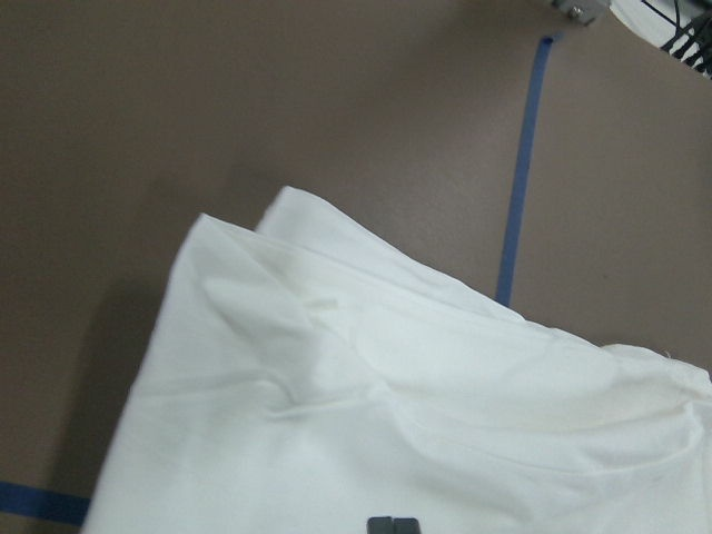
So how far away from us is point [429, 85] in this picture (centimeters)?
32.9
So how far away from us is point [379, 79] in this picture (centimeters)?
31.5
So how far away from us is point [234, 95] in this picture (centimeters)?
27.5
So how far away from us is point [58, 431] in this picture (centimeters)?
21.2
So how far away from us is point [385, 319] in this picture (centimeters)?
27.1
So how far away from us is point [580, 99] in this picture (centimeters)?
38.2
